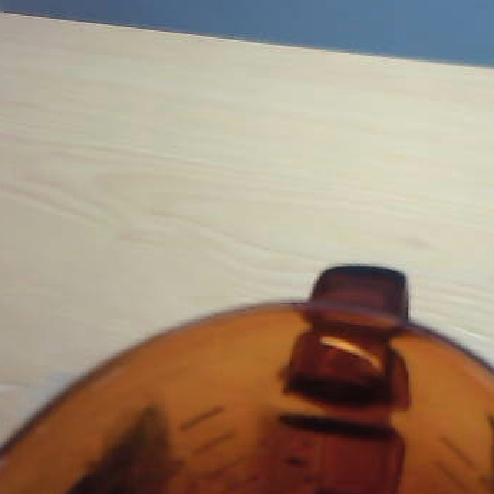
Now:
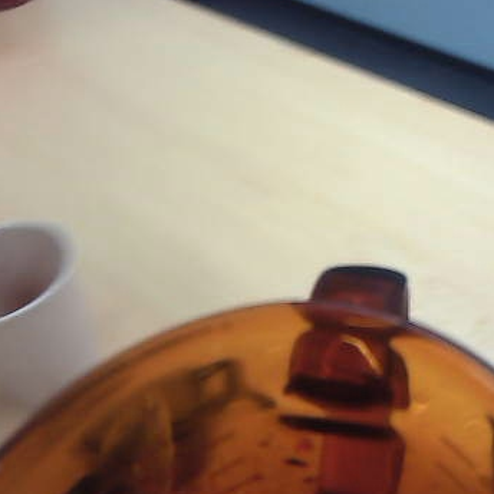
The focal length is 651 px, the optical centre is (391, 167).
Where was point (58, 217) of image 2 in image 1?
out of view
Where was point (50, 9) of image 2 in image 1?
out of view
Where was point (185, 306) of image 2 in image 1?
out of view
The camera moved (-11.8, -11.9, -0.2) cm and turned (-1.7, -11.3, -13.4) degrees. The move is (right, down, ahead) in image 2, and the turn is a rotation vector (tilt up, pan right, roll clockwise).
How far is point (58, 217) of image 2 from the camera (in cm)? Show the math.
In image 1: out of view, so can't triangulate
Estimated depth ~ 50.4 cm
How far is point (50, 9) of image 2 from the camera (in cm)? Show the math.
In image 1: out of view, so can't triangulate
Estimated depth ~ 78.8 cm
